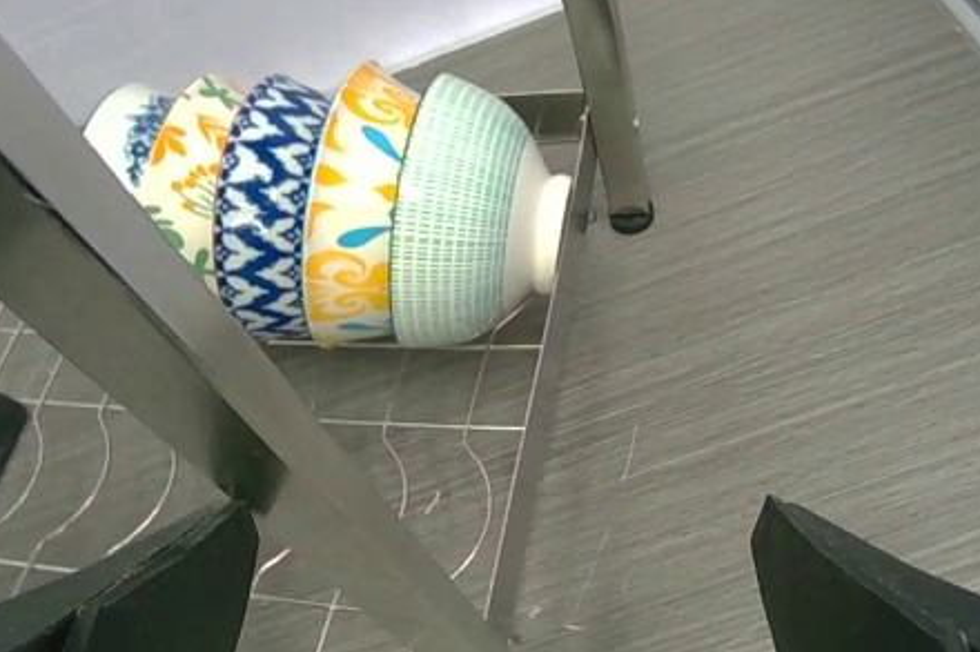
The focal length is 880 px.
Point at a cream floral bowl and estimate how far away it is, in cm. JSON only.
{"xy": [177, 190], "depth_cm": 34.4}
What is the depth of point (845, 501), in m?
0.35
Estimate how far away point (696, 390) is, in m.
0.39
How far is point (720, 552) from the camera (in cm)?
35.4
